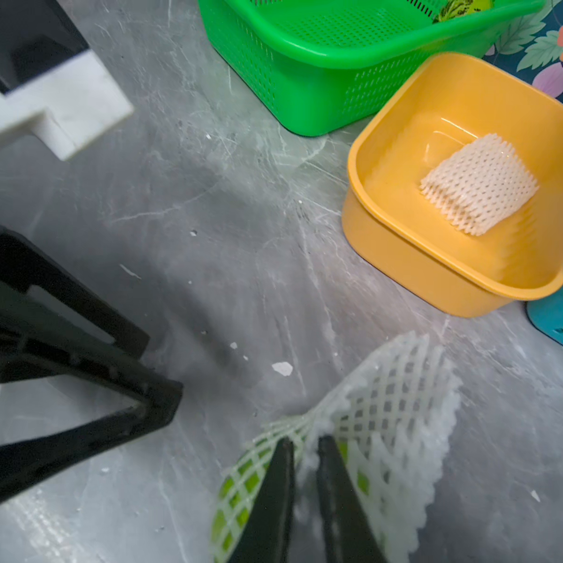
Test item: indicate whether the yellow tray @ [460, 100] is located left or right of the gripper. Right
camera image wise should i go up or down to be aiming at the yellow tray @ [460, 100] Up
How far ahead of the fingertips is the yellow tray @ [460, 100], measured along the gripper's pointing direction? Round it. Spell it out. Twelve inches
